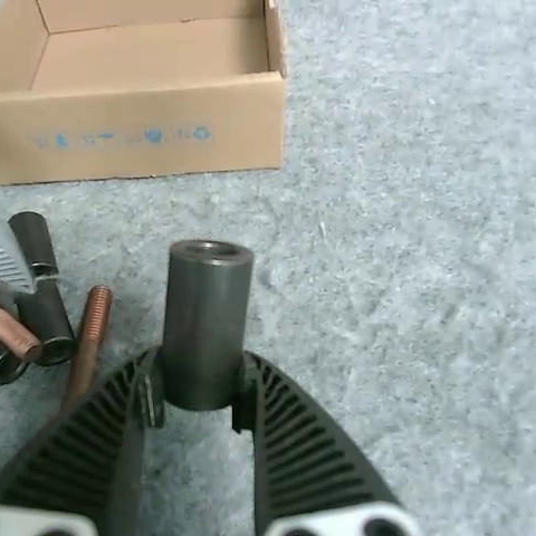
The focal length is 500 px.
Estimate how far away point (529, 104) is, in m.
0.263
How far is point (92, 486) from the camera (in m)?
0.083
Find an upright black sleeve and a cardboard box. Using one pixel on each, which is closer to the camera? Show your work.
Upright black sleeve: at (207, 318), depth ≈ 10.7 cm
Cardboard box: at (122, 101), depth ≈ 21.3 cm
Comparison: 10.7 < 21.3
Answer: upright black sleeve
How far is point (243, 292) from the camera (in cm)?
10.9
